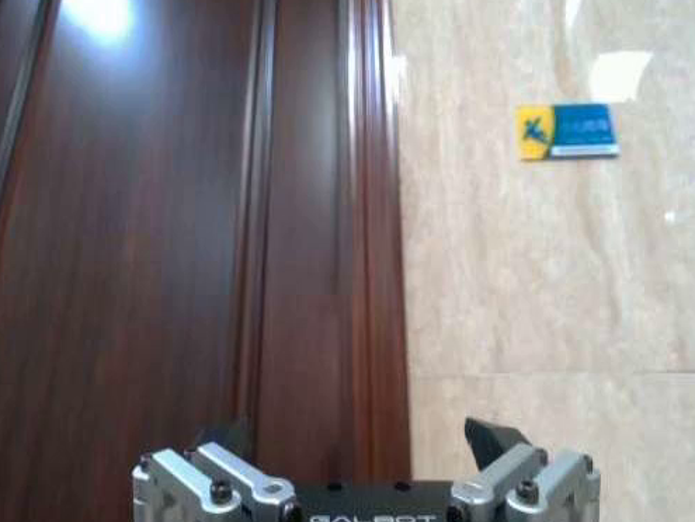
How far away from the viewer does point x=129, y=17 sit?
749 millimeters
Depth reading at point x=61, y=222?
643 millimeters
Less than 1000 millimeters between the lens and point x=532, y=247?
yes
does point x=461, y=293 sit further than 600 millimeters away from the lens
no
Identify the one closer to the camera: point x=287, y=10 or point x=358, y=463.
point x=358, y=463
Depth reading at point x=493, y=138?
531 millimeters
